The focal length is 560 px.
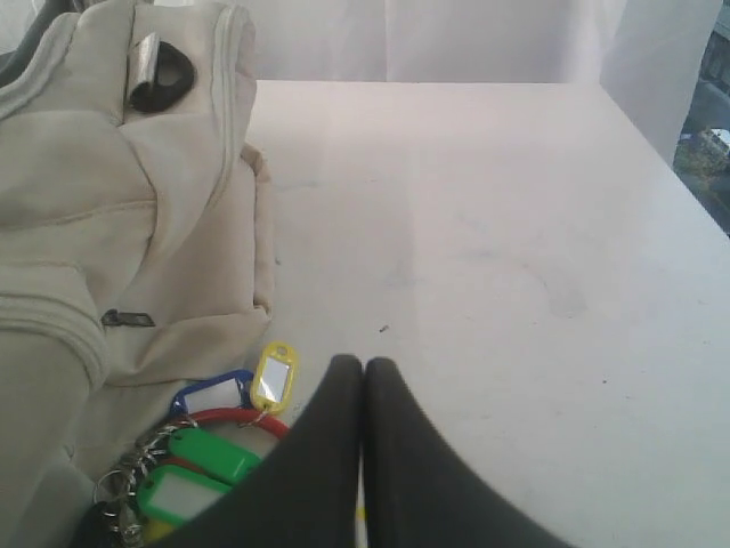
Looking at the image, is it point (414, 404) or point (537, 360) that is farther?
point (537, 360)

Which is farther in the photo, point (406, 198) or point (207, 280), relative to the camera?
point (406, 198)

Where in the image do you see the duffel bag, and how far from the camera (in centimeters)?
(114, 204), 20.2 centimeters

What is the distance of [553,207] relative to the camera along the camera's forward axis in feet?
1.552

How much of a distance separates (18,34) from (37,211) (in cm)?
68.7

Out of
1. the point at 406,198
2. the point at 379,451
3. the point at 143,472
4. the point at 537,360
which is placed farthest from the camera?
the point at 406,198

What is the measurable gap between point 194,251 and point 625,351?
0.265 meters

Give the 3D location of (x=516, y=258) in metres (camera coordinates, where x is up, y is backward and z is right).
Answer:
(-0.006, -0.420, 0.114)

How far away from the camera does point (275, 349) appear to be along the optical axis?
1.045ft

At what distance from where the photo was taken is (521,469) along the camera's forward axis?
0.930ft

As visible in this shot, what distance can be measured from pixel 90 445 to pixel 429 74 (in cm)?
64.3

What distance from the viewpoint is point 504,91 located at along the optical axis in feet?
2.222

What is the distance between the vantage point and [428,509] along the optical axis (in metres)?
0.066

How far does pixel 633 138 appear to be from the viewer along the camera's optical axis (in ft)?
1.870

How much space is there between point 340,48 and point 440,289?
46.3 cm

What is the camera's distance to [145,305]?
11.86 inches

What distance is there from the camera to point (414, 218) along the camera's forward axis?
465 millimetres

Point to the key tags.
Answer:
[209, 438]

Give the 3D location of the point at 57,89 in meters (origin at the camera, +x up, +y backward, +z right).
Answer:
(0.069, -0.244, -0.131)
